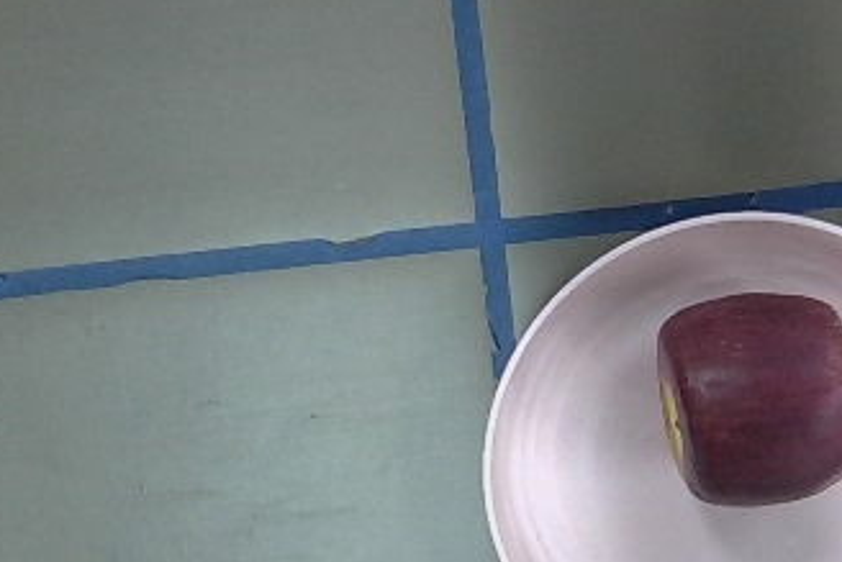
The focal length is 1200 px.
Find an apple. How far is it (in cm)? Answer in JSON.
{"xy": [763, 399], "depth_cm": 39.8}
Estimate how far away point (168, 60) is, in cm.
44.7
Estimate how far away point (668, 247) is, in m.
0.45
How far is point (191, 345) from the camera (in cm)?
47.2
